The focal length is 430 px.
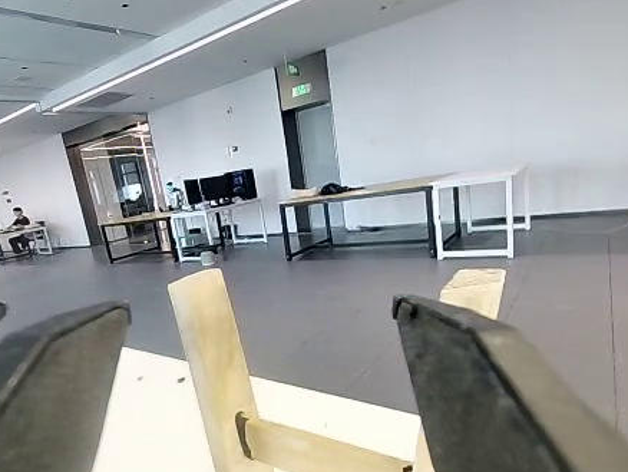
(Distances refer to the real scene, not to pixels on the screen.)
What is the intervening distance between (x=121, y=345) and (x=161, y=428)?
44.5 centimetres

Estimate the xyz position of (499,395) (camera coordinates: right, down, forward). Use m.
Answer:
(0.027, 0.023, 0.065)

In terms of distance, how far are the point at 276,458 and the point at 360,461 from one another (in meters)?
0.044

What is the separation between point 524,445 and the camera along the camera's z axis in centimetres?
6.0

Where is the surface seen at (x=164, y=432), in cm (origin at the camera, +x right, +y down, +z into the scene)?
(-16.7, 21.9, 46.5)

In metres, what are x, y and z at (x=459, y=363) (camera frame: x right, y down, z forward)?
(0.024, 0.022, 0.075)

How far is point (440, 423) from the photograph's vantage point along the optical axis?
81mm

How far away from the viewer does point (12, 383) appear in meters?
0.059

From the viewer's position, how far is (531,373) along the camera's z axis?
66 mm

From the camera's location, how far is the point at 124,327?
0.309ft

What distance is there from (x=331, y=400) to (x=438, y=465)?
1.357 ft

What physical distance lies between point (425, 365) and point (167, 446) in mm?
440

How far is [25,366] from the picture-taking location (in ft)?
0.202

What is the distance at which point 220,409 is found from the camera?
0.692 ft

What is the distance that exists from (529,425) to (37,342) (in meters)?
0.074

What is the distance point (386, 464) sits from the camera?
0.583 ft

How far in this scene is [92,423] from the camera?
0.254 ft
